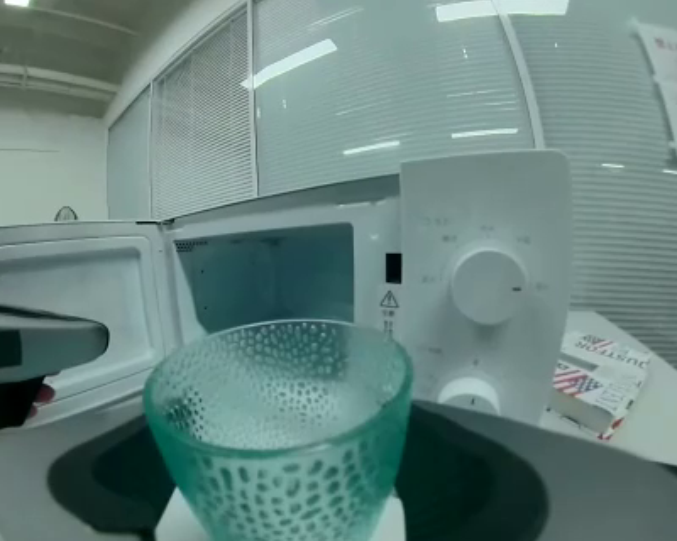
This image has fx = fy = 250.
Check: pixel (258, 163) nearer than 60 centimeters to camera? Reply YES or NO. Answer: NO.
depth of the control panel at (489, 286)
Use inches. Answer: 4.9 inches.
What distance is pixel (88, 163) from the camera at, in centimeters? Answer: 179.3 centimeters.
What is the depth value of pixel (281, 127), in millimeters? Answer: 1014 millimeters.
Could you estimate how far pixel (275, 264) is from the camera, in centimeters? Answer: 54.8 centimeters.
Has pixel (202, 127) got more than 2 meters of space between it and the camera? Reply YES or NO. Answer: NO.
